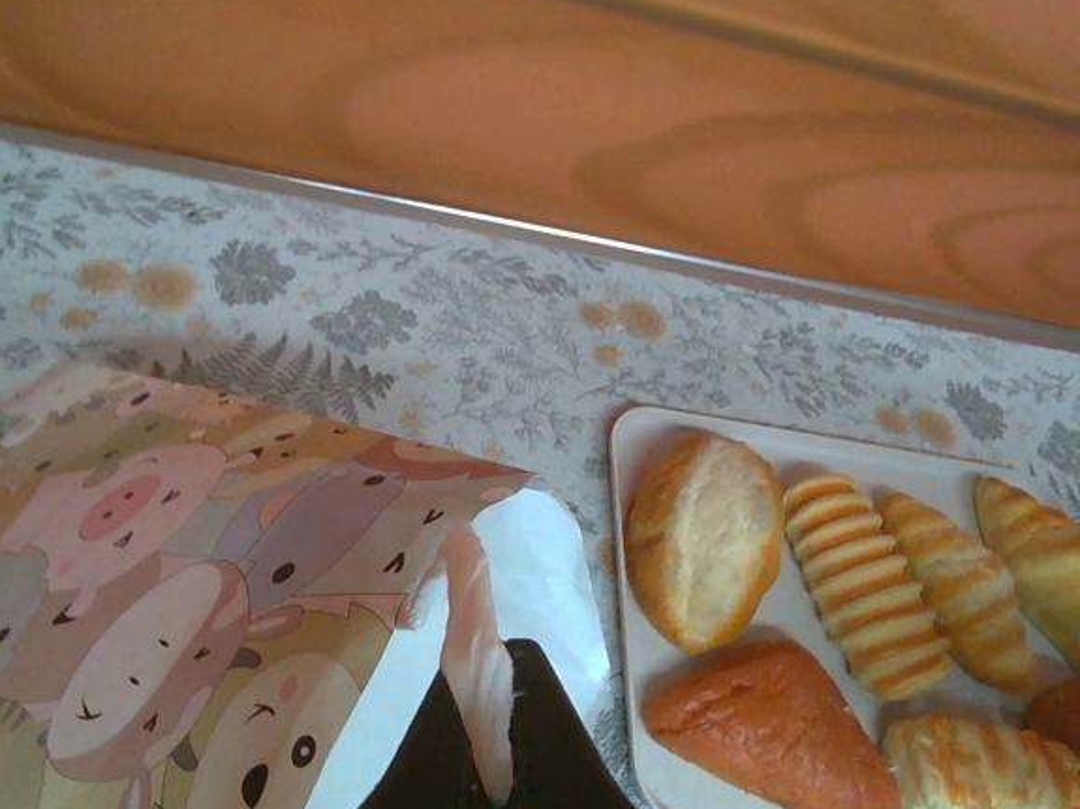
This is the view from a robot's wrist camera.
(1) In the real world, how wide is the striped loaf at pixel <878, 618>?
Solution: My estimate is 0.063 meters.
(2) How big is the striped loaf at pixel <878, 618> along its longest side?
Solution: Somewhere around 0.141 meters.
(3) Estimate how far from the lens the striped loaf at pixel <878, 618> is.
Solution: Its depth is about 0.443 meters.
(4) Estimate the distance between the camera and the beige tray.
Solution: Looks like 0.395 meters.
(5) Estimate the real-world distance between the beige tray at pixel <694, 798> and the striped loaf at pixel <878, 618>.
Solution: 0.160 meters or so.
